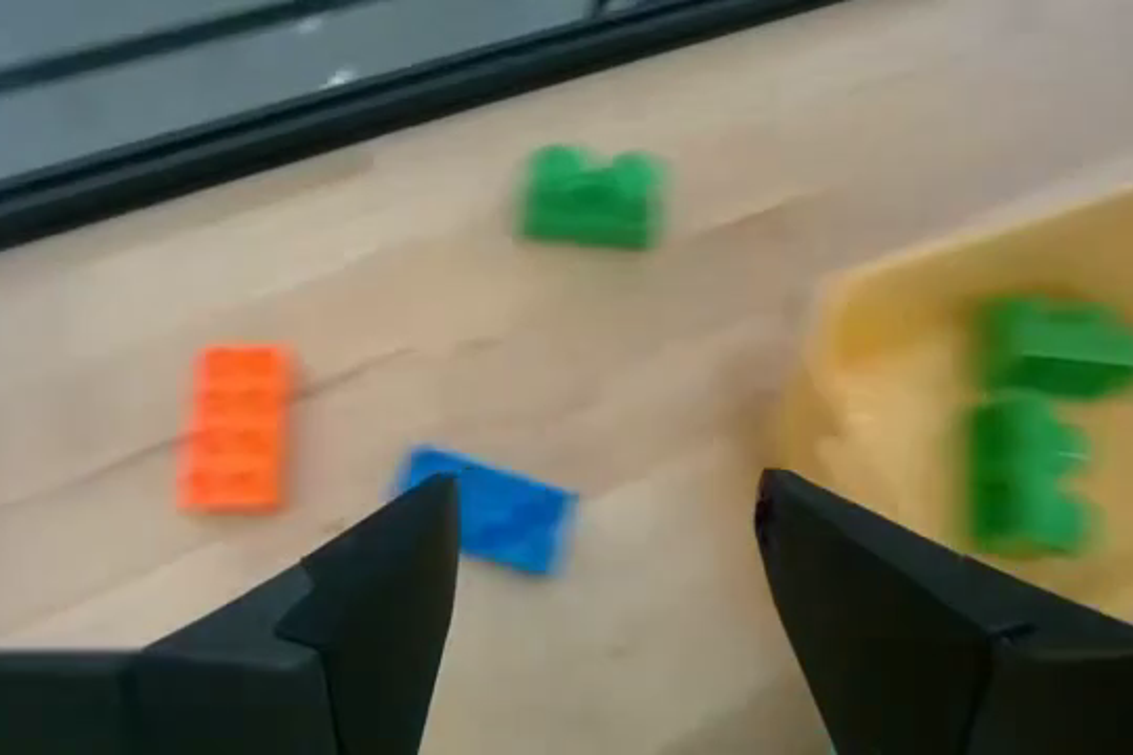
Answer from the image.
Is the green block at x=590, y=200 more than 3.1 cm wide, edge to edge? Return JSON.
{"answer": true}
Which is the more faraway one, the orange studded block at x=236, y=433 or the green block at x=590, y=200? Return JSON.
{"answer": "green block"}
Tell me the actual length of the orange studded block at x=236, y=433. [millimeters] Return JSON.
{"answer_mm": 65}
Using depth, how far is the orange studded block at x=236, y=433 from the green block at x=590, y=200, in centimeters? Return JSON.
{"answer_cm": 17.8}
